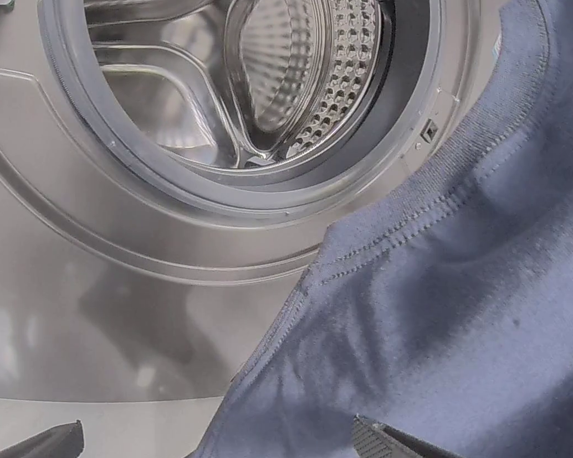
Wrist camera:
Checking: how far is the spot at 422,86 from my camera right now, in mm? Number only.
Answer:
274
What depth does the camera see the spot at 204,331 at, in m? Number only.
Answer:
0.282
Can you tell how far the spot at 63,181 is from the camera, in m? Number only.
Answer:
0.152
